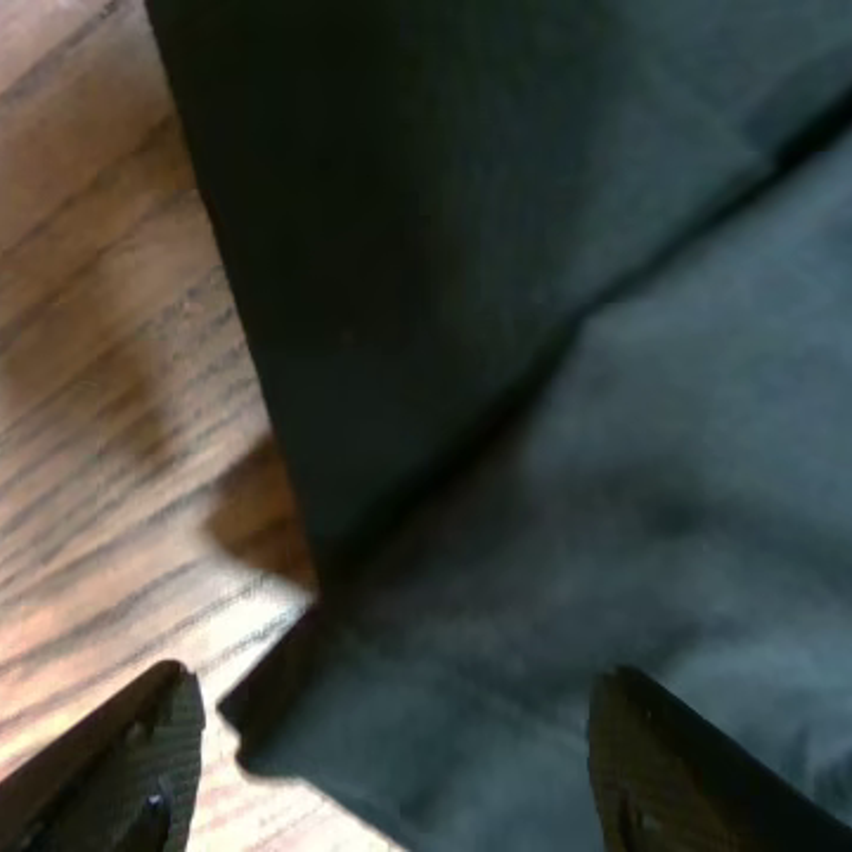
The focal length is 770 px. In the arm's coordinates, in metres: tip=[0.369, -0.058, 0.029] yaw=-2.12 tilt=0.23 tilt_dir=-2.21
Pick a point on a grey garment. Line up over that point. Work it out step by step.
Grey garment: at (808, 507)
Spot straight below the gripper: (346, 548)
Error right in the image ≈ 0.079 m
Error up in the image ≈ 0.003 m
Image right, in the arm's axes = (cos(yaw), sin(yaw)) = (cos(-2.12), sin(-2.12)) = (-0.522, -0.853)
Image up, in the arm's axes = (-sin(yaw), cos(yaw)) = (0.853, -0.522)
Move = error right * image right + error up * image up = 0.079 * (-0.522, -0.853) + 0.003 * (0.853, -0.522) = (-0.039, -0.069) m
New position = tip + move = (0.369, -0.058) + (-0.039, -0.069) = (0.330, -0.127) m
Length of the move = sqrt((-0.039)^2 + (-0.069)^2) = 0.079 m
Lined up before the move (within 0.02 m)? 0.079 >= 0.02, so no
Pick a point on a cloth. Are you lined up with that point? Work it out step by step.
Cloth: at (692, 263)
Spot straight below the gripper: (346, 548)
Error right in the image ≈ 0.052 m
Error up in the image ≈ 0.046 m
Image right, in the arm's axes = (cos(yaw), sin(yaw)) = (cos(-2.12), sin(-2.12)) = (-0.522, -0.853)
Image up, in the arm's axes = (-sin(yaw), cos(yaw)) = (0.853, -0.522)
Move = error right * image right + error up * image up = 0.052 * (-0.522, -0.853) + 0.046 * (0.853, -0.522) = (0.012, -0.068) m
New position = tip + move = (0.369, -0.058) + (0.012, -0.068) = (0.381, -0.126) m
Length of the move = sqrt(0.012^2 + (-0.068)^2) = 0.069 m
Lined up (within 0.02 m)? 0.069 >= 0.02, so no
